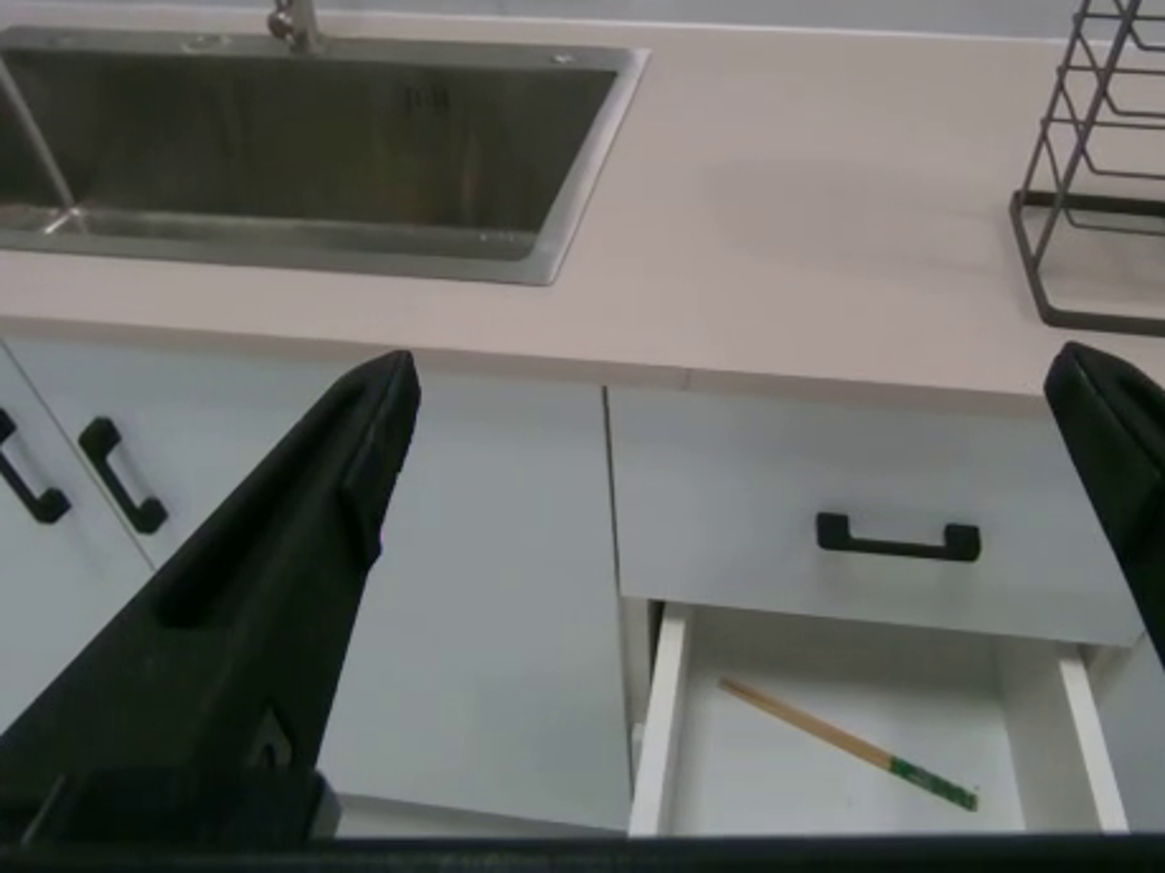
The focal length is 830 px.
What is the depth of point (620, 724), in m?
0.723
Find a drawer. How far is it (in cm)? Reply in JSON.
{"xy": [973, 704], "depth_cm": 73.8}
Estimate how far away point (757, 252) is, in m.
0.537
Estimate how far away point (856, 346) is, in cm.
46.1
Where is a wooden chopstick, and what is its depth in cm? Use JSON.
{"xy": [752, 696], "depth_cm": 73.9}
